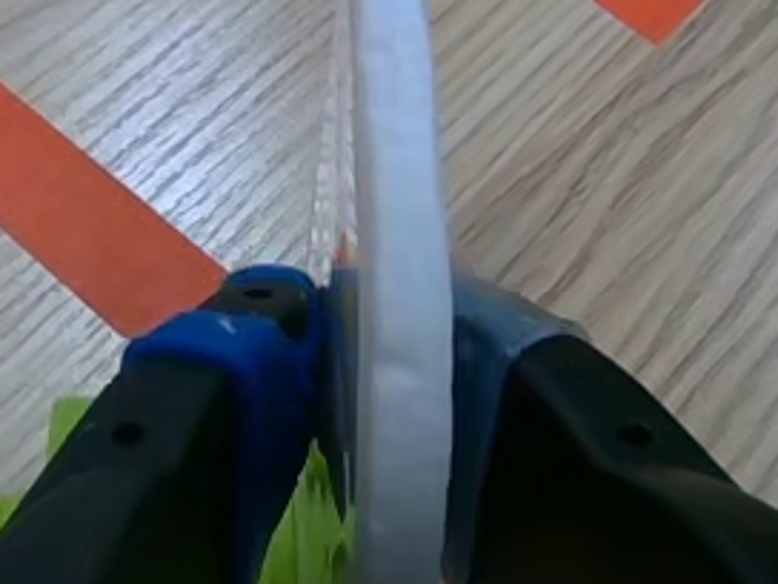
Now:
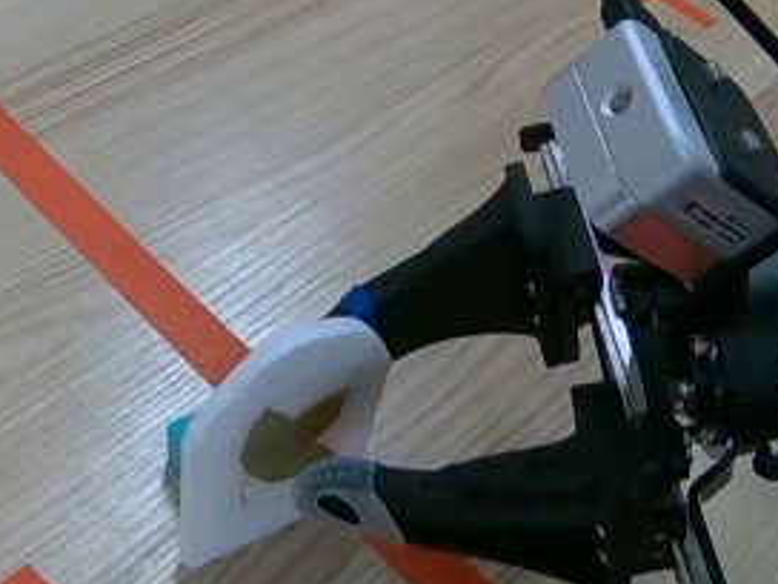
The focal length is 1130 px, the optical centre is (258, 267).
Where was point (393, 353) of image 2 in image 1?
moved
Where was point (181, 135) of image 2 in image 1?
out of view
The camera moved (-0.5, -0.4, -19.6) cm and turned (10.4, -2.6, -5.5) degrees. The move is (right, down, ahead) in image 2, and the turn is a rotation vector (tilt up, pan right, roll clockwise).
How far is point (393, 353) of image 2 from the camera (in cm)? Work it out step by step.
Match in image 1: it moved, so can't triangulate
Depth ≈ 30.7 cm
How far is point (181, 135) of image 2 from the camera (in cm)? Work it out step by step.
Match in image 1: out of view, so can't triangulate
Depth ≈ 44.6 cm
